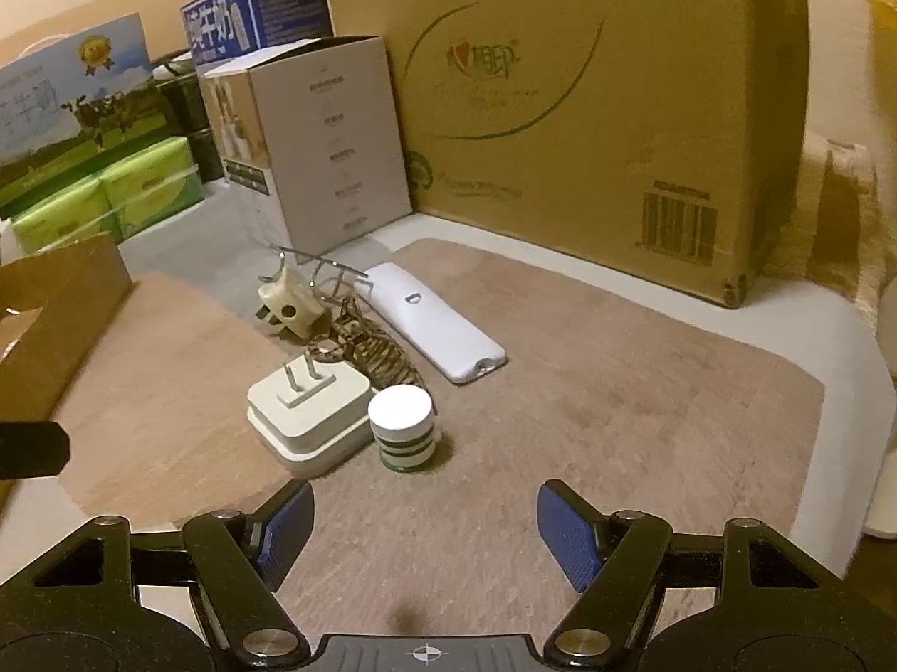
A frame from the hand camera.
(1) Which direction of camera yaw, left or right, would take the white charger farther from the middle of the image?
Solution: right
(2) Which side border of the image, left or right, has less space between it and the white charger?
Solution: left
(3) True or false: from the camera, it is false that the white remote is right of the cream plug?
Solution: false
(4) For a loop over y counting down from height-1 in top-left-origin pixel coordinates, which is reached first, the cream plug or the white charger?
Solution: the white charger
